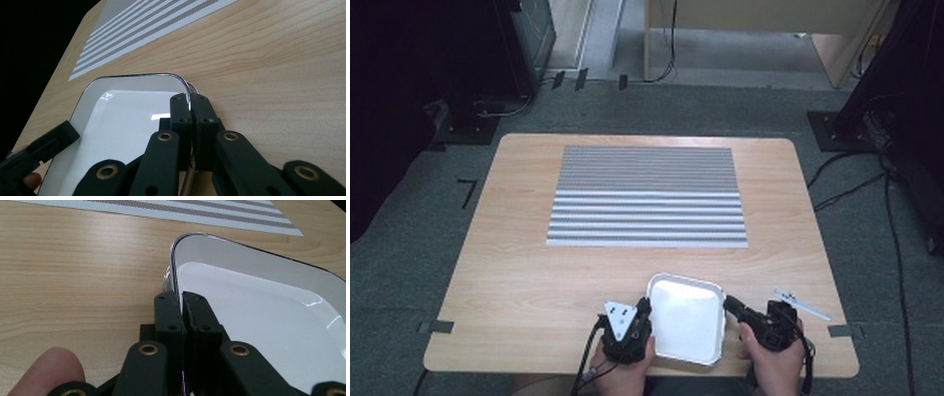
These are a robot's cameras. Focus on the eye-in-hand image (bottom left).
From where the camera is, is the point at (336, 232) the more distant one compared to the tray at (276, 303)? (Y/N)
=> Y
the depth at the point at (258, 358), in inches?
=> 2.7 inches
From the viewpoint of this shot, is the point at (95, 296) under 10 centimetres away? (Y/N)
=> N
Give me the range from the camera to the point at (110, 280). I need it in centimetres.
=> 15.7 centimetres
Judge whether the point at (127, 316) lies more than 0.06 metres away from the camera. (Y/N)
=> Y
